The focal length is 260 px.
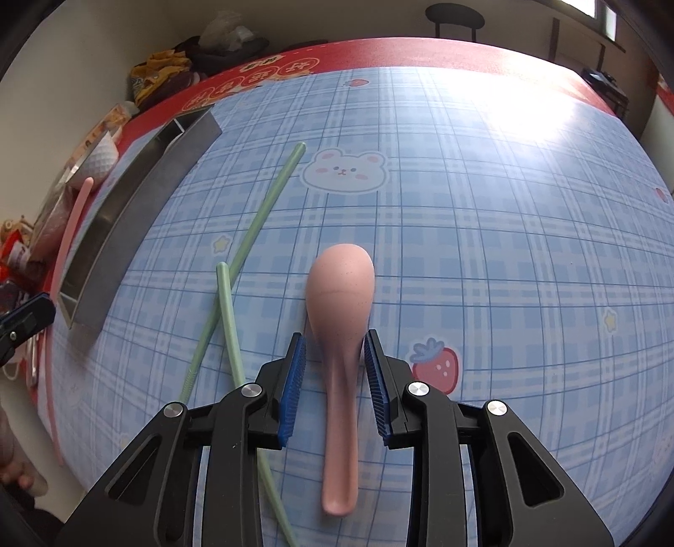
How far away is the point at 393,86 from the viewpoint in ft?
0.760

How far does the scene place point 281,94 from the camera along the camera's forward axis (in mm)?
274

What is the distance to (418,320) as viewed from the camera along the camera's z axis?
0.129 meters

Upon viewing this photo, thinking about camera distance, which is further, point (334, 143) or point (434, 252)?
point (334, 143)

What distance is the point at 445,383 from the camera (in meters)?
0.113

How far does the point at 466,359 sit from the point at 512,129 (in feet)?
0.716

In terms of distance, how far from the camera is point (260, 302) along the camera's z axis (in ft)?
0.505

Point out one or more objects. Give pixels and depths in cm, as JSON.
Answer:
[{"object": "pink spoon", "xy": [339, 303], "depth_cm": 12.0}]

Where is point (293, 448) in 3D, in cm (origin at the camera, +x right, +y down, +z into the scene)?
(-2.0, 8.9, 11.5)

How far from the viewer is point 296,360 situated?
0.100 metres

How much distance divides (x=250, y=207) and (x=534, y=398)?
9.00 inches

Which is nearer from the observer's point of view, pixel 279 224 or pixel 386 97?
pixel 279 224

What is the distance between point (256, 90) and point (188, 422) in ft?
1.343

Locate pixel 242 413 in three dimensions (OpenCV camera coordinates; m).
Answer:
(-0.026, 0.039, 0.066)

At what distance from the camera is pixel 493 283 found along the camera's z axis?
0.127 m

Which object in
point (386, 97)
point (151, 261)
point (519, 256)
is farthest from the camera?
point (386, 97)

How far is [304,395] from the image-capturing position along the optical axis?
0.414ft

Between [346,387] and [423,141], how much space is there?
0.190 metres
